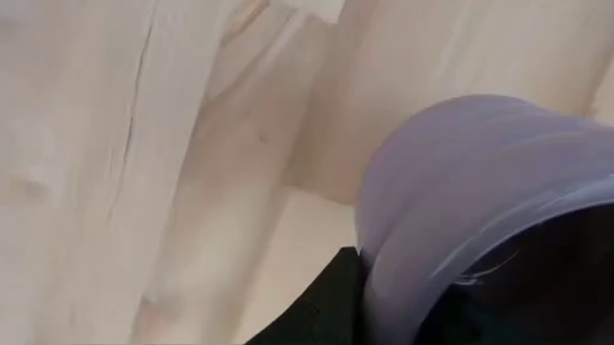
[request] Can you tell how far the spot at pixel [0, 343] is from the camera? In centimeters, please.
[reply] Somewhere near 20 centimeters.
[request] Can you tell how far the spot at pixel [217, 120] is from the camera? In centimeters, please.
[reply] Somewhere near 19 centimeters.
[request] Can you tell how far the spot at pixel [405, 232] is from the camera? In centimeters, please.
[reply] Somewhere near 8 centimeters.
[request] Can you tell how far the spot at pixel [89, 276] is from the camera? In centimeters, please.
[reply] Somewhere near 20 centimeters.
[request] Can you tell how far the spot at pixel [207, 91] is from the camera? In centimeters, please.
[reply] Somewhere near 19 centimeters.
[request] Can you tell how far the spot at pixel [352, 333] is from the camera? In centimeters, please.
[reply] Somewhere near 7 centimeters.
